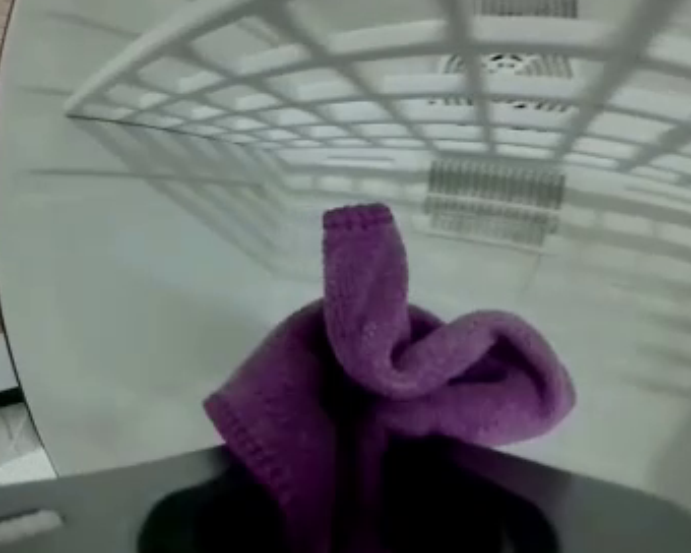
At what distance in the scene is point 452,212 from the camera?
0.193 metres

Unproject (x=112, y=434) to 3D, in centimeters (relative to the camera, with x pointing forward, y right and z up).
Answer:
(16.0, -15.3, -10.3)

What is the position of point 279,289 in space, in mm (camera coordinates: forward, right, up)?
(271, -59, -12)

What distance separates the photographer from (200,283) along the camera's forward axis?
0.677ft

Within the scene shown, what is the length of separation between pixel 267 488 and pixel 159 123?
0.179 m

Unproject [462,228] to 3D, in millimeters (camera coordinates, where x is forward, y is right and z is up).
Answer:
(191, 76, 31)

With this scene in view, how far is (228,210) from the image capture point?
217mm

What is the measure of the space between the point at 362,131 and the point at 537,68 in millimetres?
90

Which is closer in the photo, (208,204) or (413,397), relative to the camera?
(413,397)

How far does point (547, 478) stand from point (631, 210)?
0.167m

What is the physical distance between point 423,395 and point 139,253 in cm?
17.5

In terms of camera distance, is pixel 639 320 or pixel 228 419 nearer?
pixel 228 419

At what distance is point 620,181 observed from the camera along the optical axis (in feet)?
0.450

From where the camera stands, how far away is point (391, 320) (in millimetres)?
74

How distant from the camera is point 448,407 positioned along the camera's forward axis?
8.4 cm

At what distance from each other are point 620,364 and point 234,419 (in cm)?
22.1

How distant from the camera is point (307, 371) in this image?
89 mm

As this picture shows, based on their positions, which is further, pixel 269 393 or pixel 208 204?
pixel 208 204

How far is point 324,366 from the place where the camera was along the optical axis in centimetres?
9.2

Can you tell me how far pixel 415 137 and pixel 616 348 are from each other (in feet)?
0.588

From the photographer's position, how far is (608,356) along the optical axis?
0.508 feet
